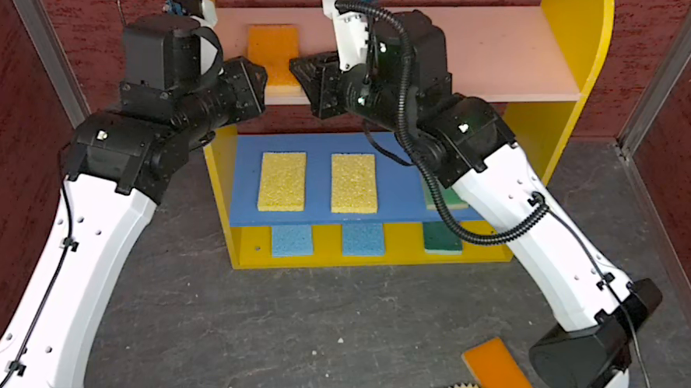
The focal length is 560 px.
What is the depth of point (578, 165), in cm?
120.7
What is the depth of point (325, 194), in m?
0.945
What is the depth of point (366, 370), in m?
0.907
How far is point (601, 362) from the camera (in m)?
0.511
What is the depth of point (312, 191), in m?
0.950
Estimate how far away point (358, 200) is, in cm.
93.3
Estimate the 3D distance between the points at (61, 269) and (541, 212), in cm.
39.6
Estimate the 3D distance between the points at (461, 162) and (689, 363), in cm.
67.8
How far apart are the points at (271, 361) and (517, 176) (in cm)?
55.5
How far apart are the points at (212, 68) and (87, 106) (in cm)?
76.5
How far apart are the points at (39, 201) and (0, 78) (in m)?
0.247
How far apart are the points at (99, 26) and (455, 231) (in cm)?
85.7
